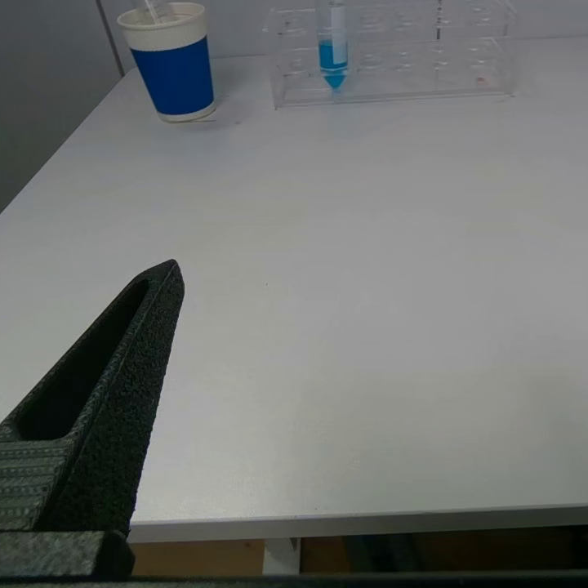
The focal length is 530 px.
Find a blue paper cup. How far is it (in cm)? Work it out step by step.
Location: (169, 43)
Edges: (139, 69), (208, 55)
Apparent size = sqrt((208 - 139)^2 + (69 - 55)^2) = 70 px
Actual size ≈ 6.5 cm
Distance from the camera = focal length * actual size / apparent size = 530 * 6.5 / 70 = 49.2 cm
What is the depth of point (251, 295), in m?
0.321
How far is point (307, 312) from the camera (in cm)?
30.7
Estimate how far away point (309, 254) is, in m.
0.347
